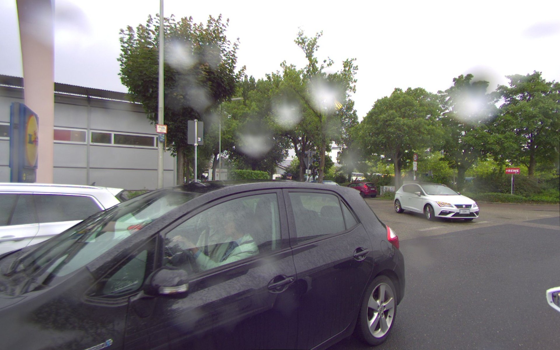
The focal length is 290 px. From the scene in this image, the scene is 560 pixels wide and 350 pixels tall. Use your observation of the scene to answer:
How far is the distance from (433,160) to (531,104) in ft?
69.2

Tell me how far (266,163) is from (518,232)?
1694 inches

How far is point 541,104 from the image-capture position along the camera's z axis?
21.5m

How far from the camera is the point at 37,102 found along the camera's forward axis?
27.9 feet

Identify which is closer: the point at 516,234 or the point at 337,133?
the point at 516,234

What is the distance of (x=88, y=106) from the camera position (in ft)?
42.9

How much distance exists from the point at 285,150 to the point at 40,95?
141 feet

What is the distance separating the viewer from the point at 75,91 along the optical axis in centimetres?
1260

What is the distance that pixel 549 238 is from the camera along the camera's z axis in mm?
7588

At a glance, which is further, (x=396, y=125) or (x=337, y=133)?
(x=337, y=133)

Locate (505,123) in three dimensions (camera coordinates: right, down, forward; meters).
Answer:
(18.98, -4.34, 24.37)

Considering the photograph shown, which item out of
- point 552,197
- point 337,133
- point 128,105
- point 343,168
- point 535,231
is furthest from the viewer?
point 343,168

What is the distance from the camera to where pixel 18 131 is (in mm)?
6508

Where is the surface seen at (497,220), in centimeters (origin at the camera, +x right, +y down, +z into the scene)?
(788, 154, 1052)

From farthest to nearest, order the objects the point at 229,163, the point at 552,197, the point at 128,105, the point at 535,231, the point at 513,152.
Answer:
the point at 229,163 → the point at 513,152 → the point at 552,197 → the point at 128,105 → the point at 535,231

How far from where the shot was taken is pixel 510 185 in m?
21.8

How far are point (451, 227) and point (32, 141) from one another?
1295cm

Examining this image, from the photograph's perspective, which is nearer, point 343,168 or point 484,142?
point 484,142

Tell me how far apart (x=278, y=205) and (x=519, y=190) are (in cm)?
2588

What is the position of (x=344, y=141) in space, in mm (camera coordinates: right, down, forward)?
(7472, -4169, 34515)

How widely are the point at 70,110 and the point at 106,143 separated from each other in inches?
74.8

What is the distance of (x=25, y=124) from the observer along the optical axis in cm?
675

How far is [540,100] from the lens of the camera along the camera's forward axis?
2244 cm
